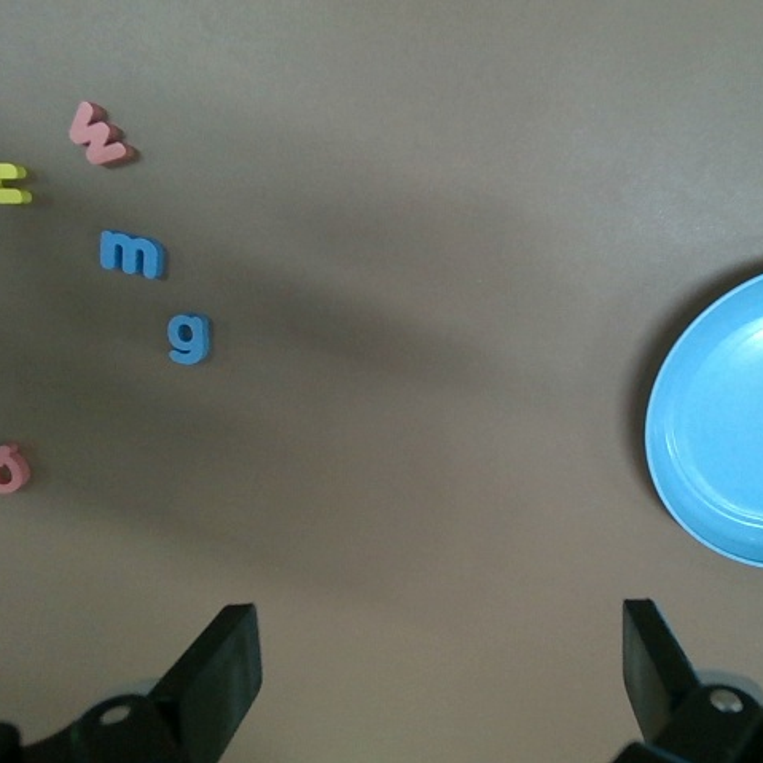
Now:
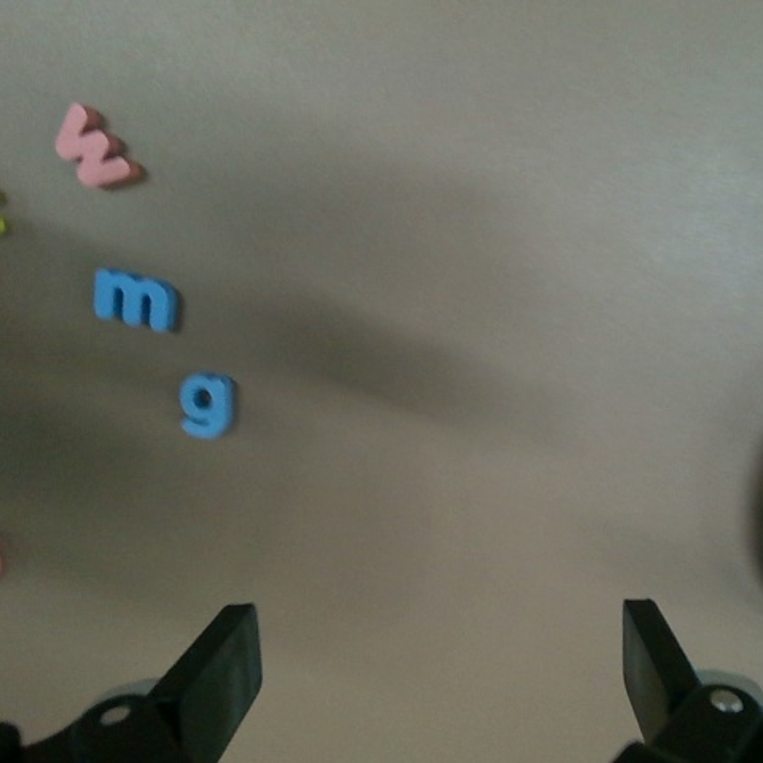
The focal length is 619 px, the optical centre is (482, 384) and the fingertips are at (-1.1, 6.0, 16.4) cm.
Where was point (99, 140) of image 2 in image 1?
[103, 129]
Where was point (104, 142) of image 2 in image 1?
[106, 131]
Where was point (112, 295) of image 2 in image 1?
[113, 250]
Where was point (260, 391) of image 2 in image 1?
[234, 329]
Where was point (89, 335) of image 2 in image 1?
[95, 280]
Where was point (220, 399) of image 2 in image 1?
[199, 333]
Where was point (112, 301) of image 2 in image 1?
[113, 255]
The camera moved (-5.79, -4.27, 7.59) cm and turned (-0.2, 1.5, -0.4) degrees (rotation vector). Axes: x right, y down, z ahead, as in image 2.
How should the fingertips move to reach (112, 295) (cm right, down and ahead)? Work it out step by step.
Match in image 1: (113, 250)
Lens distortion: small
Corrected for the turn = (113, 250) rotated by (0.2, -1.5, 0.4) degrees = (91, 243)
Shift in y = 243 - 295 = -52 px
Pixels from centre = 243 - 384 = -141 px
Depth = (focal length · move down - pixels from centre · move ahead) / shift = (619 · (-4.27) - (-141) · 7.59) / (-52) = (-2643.13 - (-1070.19)) / (-52) = -1572.94 / (-52) = 30.2 cm
Right of the camera ≈ -18.3 cm
Down from the camera ≈ -4.4 cm
From the fingertips = (right, down, depth) - fingertips = (-18.3, -4.4, 30.2) - (-1.1, 6.0, 16.4) = (-17.2, -10.4, 13.8) cm
Is that point where the fingertips would close? no
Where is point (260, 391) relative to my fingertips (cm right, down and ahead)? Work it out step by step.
Match in image 1: (234, 329)
Lens distortion: small
Corrected for the turn = (234, 329) rotated by (0.2, -1.5, 0.4) degrees = (215, 324)
Shift in y = 324 - 391 = -67 px
Pixels from centre = 324 - 384 = -60 px
Depth = (focal length · move down - pixels from centre · move ahead) / shift = (619 · (-4.27) - (-60) · 7.59) / (-67) = (-2643.13 - (-455.4)) / (-67) = -2187.73 / (-67) = 32.7 cm
Right of the camera = (x - centre x) · depth / focal length = (260 - 482) · 32.7 / 619 = -11.7 cm
Down from the camera = (y - centre y) · depth / focal length = (391 - 384) · 32.7 / 619 = 0.4 cm
From the fingertips = (right, down, depth) - fingertips = (-11.7, 0.4, 32.7) - (-1.1, 6.0, 16.4) = (-10.6, -5.6, 16.3) cm
Is that point where the fingertips would close? no
